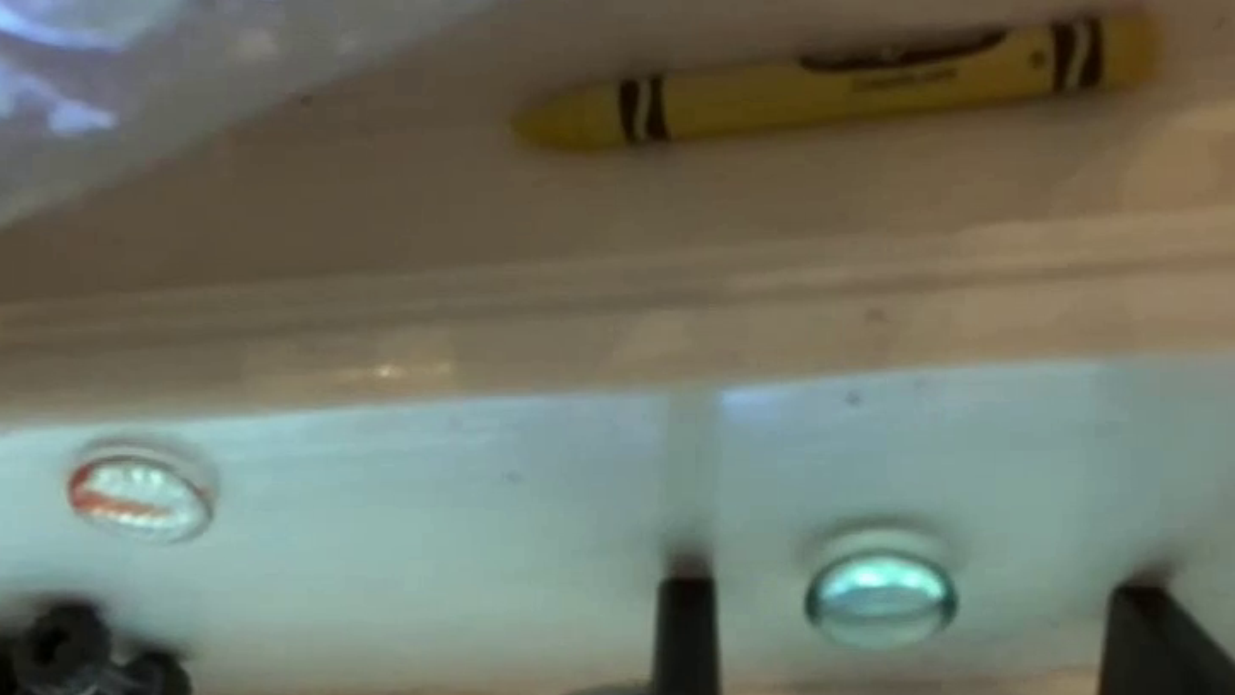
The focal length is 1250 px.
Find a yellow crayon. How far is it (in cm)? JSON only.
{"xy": [841, 82], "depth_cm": 17.4}
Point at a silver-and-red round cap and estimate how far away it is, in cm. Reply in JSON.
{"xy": [142, 496], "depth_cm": 14.6}
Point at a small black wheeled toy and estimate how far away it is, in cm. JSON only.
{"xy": [35, 687], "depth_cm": 17.5}
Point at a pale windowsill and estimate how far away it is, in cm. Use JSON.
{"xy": [463, 545], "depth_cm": 15.7}
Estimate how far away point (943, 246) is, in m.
0.134
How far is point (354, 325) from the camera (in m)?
0.138
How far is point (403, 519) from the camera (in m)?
0.151
